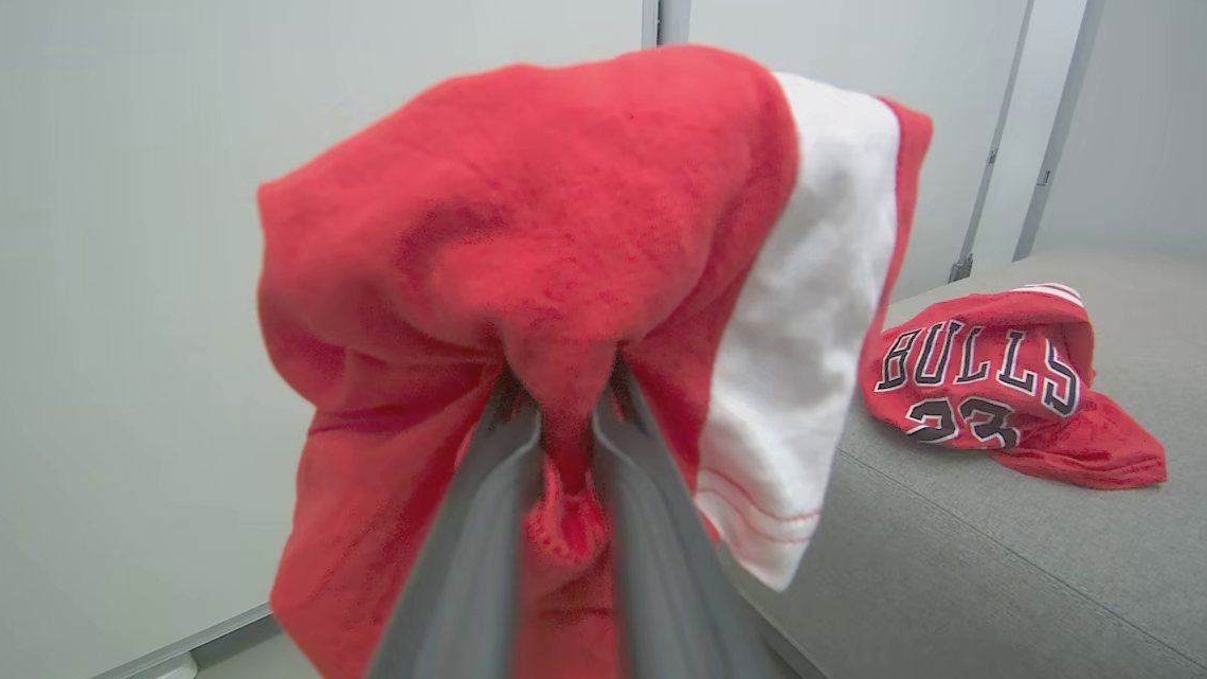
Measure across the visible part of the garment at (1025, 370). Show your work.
Actual size ≈ 15.1 cm
Edges: (1004, 465), (1045, 284)
Apparent size = sqrt((1045 - 1004)^2 + (465 - 284)^2) = 186 px
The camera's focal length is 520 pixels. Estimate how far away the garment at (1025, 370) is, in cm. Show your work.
Depth = focal length * actual size / apparent size = 520 * 15.1 / 186 = 42.2 cm
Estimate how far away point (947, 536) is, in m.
0.39
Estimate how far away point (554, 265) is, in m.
0.08
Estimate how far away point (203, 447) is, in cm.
53.2
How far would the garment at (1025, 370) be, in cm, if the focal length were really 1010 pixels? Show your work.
Depth = focal length * actual size / apparent size = 1010 * 15.1 / 186 = 82.0 cm
